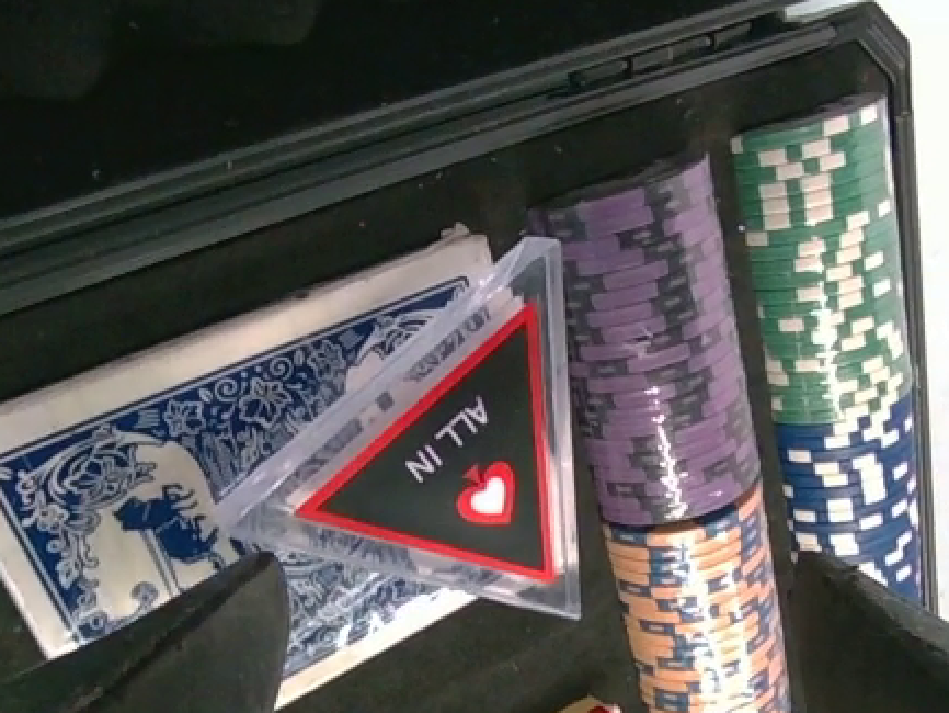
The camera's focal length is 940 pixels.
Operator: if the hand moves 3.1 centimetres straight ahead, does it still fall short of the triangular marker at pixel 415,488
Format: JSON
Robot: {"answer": false}
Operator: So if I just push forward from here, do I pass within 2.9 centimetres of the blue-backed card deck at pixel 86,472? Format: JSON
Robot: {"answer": false}
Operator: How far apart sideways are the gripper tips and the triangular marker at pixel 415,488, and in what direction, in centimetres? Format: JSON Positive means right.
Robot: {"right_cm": -2.0}
